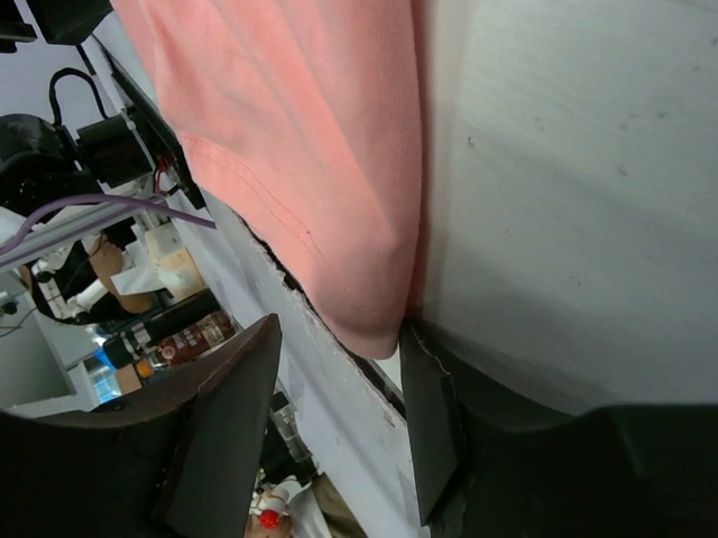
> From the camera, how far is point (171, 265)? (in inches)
36.7 in.
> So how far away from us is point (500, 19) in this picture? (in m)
0.065 m.
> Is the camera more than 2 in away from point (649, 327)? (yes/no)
Yes.
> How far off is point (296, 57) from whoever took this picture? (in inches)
3.9 in.
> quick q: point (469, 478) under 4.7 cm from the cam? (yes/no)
No.
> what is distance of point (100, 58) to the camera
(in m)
0.519 m.
